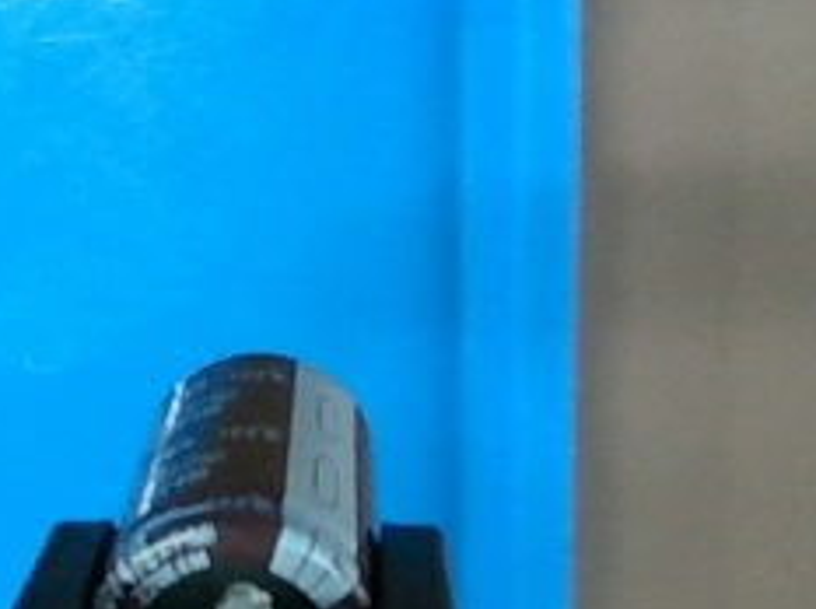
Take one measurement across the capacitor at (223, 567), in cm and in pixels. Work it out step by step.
Actual size ≈ 2.5 cm
Edge pixels: (110, 567), (369, 567)
Size in pixels = 369 - 110 = 259 px
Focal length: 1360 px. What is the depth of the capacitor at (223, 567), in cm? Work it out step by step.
Distance = focal length · actual size / size in pixels = 1360 · 2.5 / 259 = 13.1 cm
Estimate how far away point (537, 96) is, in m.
0.322
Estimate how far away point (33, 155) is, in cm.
35.7
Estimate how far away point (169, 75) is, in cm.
35.2
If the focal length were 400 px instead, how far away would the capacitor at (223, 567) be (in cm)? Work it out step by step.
Distance = focal length · actual size / size in pixels = 400 · 2.5 / 259 = 3.9 cm
